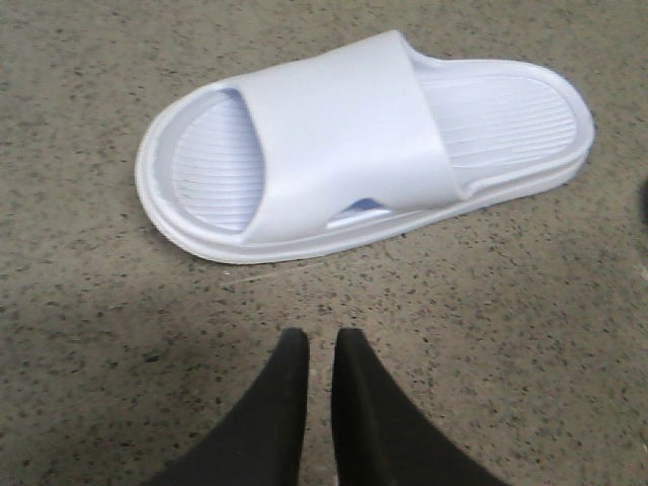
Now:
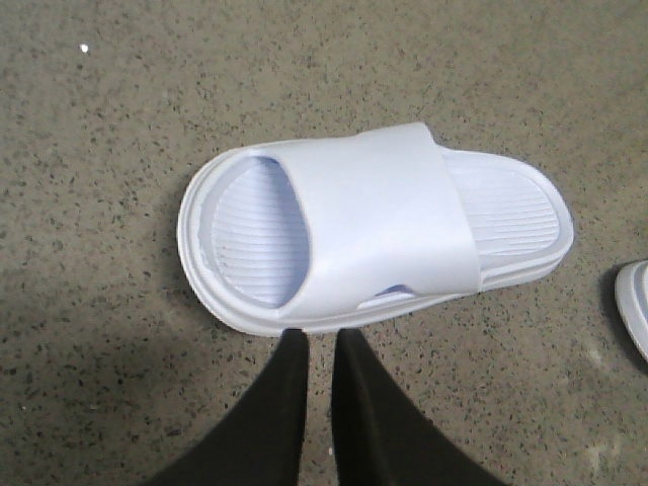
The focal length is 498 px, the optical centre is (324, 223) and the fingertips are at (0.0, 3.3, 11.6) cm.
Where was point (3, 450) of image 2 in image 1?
out of view
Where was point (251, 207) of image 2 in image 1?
[219, 141]
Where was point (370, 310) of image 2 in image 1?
[344, 230]
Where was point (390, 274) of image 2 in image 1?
[351, 189]
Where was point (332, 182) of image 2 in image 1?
[290, 103]
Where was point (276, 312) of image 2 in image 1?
[238, 237]
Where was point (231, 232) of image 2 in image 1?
[195, 166]
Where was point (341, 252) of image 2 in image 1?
[298, 173]
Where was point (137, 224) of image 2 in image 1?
[114, 170]
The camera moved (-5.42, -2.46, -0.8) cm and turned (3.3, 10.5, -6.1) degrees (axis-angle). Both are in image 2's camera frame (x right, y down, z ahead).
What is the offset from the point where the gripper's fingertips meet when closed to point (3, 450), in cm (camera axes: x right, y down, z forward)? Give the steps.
Same point in image 1: out of view, so can't triangulate
Depth ≈ 17.1 cm
Right of the camera ≈ -10.9 cm
Down from the camera ≈ 7.7 cm
From the fingertips = (right, down, depth) - fingertips = (-10.9, 7.7, 17.1) - (0.0, 3.3, 11.6) = (-10.9, 4.4, 5.5) cm
Is that point where the fingertips would close? no
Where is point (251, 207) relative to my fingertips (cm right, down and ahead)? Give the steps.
Same point in image 1: (219, 141)
Lens distortion: small
With the camera's turn undone = (219, 141) rotated by (-3.3, -10.5, 6.1) degrees = (129, 150)
Shift in x = 129 - 251 = -122 px
Pixels from centre = 129 - 324 = -195 px
Depth = (focal length * move right - pixels from centre * move ahead) / shift = (498 * (-5.42) - (-195) * (-0.8)) / (-122) = (-2699.16 - 156) / (-122) = -2855.16 / (-122) = 23.4 cm
Right of the camera = (x - centre x) * depth / focal length = (251 - 324) * 23.4 / 498 = -3.4 cm
Down from the camera = (y - centre y) * depth / focal length = (207 - 223) * 23.4 / 498 = -0.8 cm
From the fingertips = (right, down, depth) - fingertips = (-3.4, -0.8, 23.4) - (0.0, 3.3, 11.6) = (-3.4, -4.1, 11.8) cm
Is that point where the fingertips would close? no
